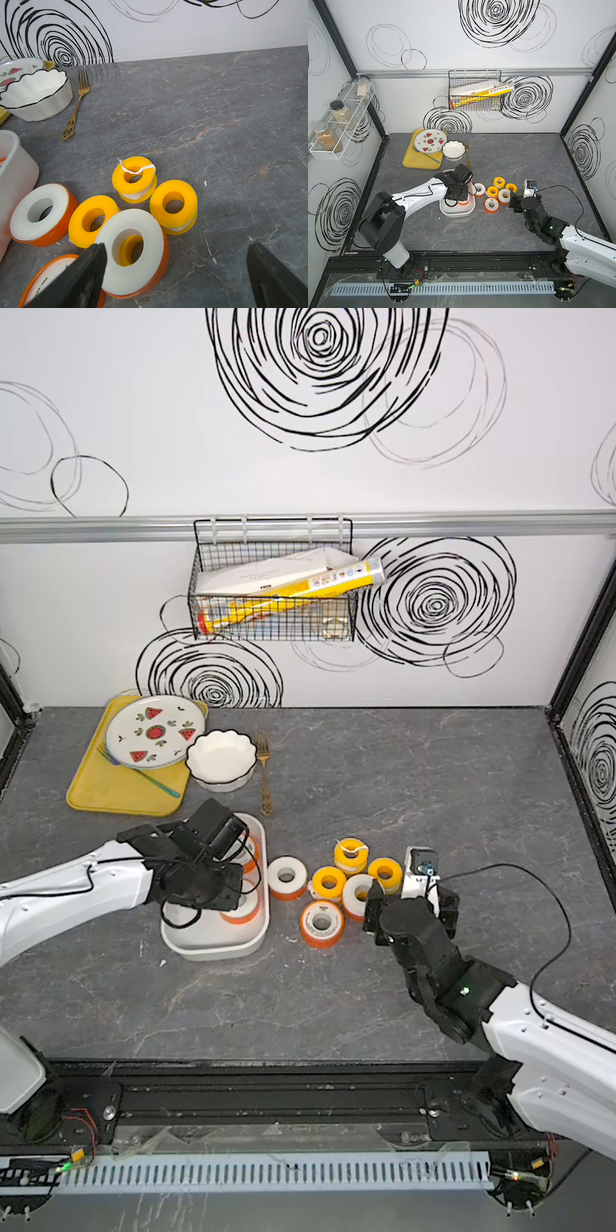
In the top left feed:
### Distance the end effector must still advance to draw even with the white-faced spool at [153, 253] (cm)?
Approximately 4.0 cm.

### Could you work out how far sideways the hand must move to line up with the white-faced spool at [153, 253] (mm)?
It comes to 21 mm left.

